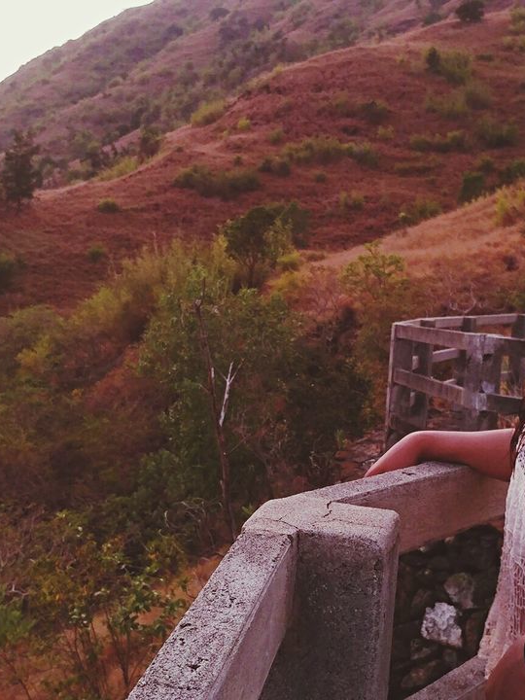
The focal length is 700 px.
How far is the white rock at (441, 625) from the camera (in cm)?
256.6
